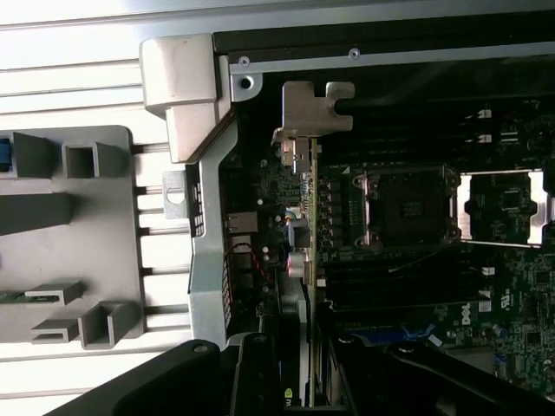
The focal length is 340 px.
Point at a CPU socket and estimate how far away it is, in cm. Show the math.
Location: (409, 204)
Opposite edges: (363, 210), (456, 206)
Apparent size = √((456 − 363)² + (210 − 206)²) = 93 px
True size ≈ 8.2 cm
Distance from the camera = focal length × true size ÷ apparent size = 340 × 8.2 ÷ 93 = 30.0 cm
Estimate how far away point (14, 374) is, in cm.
34.5
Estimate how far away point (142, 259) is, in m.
0.332
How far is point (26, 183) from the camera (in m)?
0.322
